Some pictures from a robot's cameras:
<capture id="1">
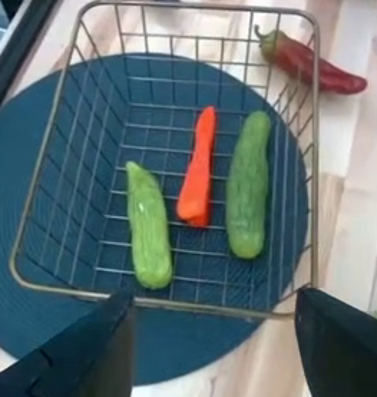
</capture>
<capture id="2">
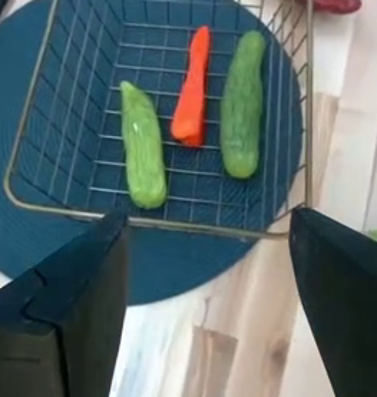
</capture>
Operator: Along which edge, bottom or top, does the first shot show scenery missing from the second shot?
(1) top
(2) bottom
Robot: (1)
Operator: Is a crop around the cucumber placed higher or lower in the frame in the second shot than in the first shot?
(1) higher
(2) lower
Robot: (1)
